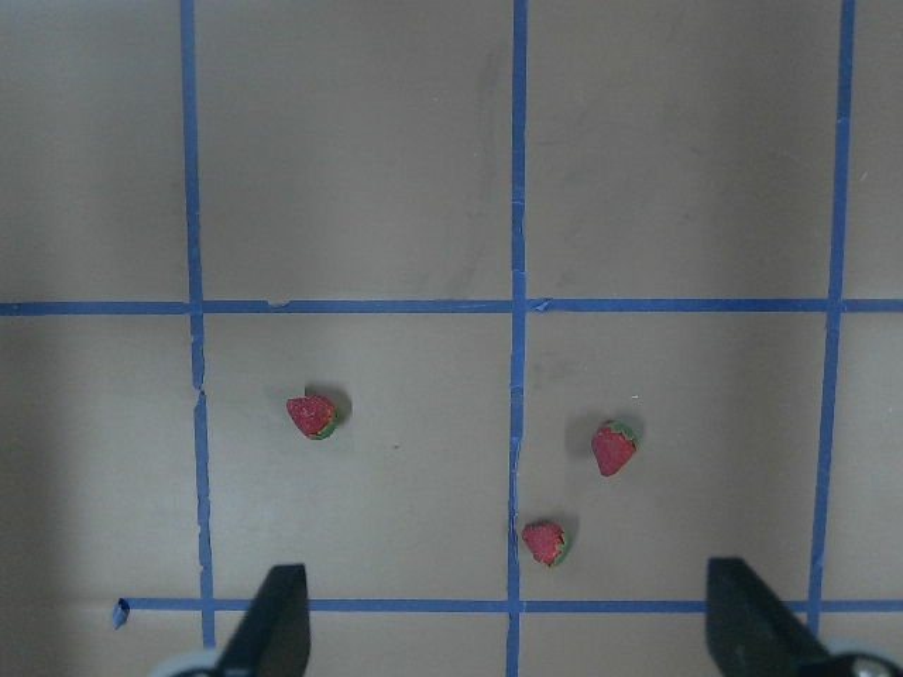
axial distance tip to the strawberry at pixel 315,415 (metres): 0.315
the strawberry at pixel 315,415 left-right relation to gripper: left
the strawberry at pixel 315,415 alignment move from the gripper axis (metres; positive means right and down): -0.116, 0.030
